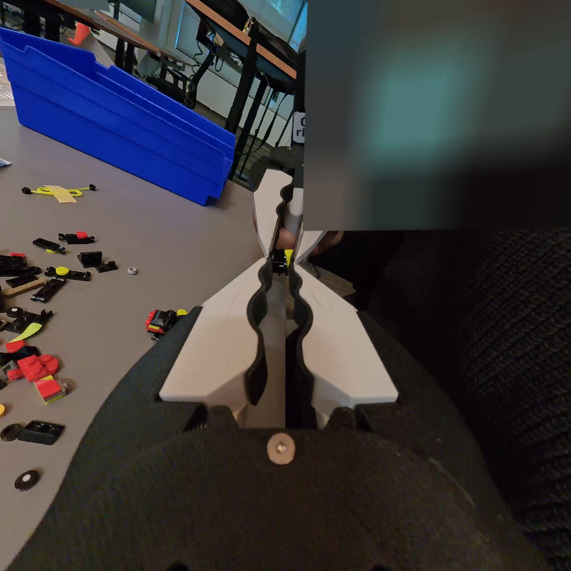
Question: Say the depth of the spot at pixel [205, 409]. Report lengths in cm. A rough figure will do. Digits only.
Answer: 6

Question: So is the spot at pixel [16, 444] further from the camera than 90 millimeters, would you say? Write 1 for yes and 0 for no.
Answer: 1

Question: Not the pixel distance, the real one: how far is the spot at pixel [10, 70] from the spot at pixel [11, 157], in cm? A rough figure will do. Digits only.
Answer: 12

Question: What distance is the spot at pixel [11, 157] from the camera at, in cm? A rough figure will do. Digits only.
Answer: 28

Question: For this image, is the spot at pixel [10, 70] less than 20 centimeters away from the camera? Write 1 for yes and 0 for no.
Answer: 0

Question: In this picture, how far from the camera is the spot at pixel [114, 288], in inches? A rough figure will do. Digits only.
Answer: 9

